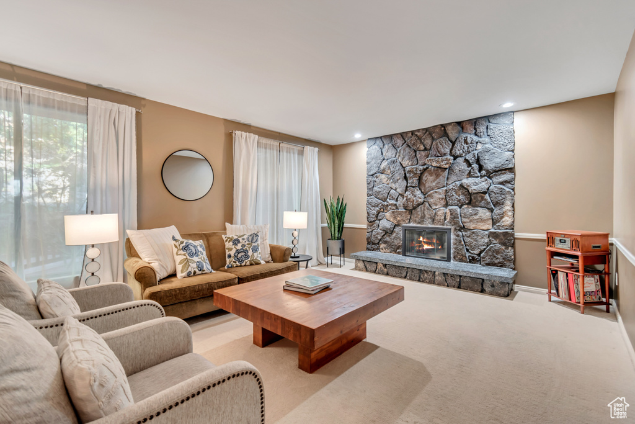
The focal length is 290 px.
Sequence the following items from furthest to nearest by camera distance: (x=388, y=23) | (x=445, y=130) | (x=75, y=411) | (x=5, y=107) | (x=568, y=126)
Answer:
1. (x=445, y=130)
2. (x=568, y=126)
3. (x=5, y=107)
4. (x=388, y=23)
5. (x=75, y=411)

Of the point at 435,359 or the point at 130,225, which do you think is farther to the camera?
the point at 130,225

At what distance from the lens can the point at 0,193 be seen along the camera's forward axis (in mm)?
2670

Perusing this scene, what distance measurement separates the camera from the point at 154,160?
3.66 m

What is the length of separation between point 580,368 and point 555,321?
1.00 m

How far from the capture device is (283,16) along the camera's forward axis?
2.03 meters

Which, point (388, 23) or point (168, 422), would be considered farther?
point (388, 23)

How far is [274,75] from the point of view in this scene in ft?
9.55

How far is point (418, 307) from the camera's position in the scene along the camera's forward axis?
3389mm

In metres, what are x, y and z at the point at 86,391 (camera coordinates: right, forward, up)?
(-0.61, 0.78, -0.48)

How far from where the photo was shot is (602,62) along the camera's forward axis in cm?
265

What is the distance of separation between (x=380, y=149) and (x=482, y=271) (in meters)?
2.72

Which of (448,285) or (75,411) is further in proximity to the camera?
(448,285)

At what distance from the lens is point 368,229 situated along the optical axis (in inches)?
225

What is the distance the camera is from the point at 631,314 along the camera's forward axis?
7.68 feet

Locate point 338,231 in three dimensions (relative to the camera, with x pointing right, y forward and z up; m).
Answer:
(0.41, 5.74, -0.39)

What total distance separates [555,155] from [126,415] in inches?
191

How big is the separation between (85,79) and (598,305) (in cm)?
593

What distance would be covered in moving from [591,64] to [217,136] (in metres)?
4.31

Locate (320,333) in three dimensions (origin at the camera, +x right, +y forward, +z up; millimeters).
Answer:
(20, 1743, -724)

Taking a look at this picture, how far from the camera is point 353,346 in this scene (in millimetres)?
2447

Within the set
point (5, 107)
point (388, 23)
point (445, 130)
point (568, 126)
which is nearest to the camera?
point (388, 23)

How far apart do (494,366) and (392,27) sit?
259cm
